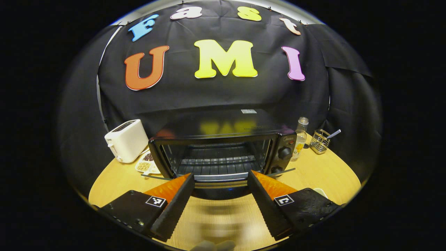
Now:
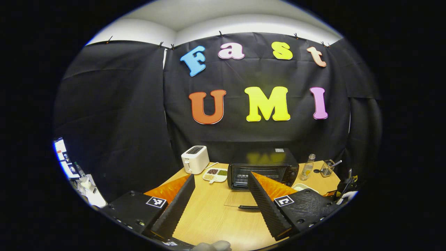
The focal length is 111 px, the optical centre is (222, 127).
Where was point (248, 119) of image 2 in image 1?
[197, 75]
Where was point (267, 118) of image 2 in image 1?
[224, 74]
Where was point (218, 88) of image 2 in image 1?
[160, 45]
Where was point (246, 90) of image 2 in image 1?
[196, 43]
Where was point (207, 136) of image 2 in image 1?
[143, 106]
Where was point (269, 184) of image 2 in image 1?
on the gripper
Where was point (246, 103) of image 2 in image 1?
[196, 57]
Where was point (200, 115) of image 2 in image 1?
[135, 80]
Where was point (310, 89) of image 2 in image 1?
[282, 47]
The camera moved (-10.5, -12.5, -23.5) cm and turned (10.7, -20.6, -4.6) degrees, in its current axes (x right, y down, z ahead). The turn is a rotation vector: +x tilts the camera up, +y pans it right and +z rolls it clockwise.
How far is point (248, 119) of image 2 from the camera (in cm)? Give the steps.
Same point in image 1: (197, 75)
Lens distortion: too large to triangulate
Estimated depth ≈ 78.5 cm
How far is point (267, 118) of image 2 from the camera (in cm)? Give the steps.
Same point in image 1: (224, 74)
Lens distortion: too large to triangulate
Estimated depth ≈ 75.4 cm
